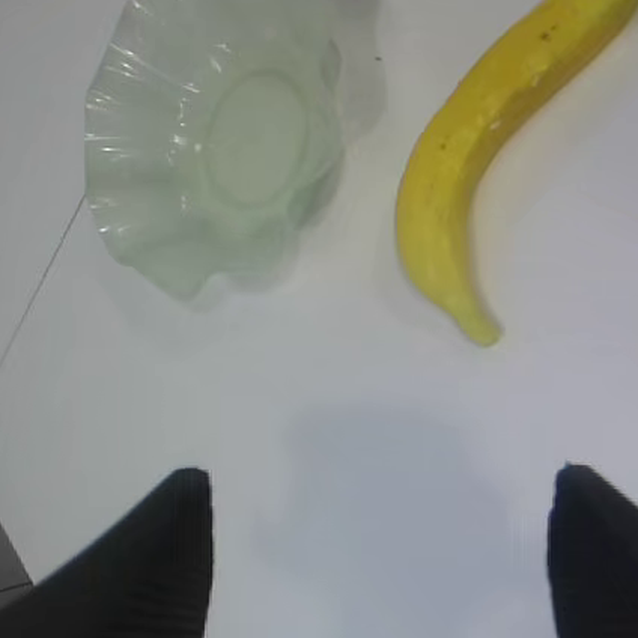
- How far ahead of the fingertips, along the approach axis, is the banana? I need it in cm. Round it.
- 28 cm.
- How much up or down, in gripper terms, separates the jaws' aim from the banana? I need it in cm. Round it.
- Up 8 cm.
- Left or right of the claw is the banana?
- Right.
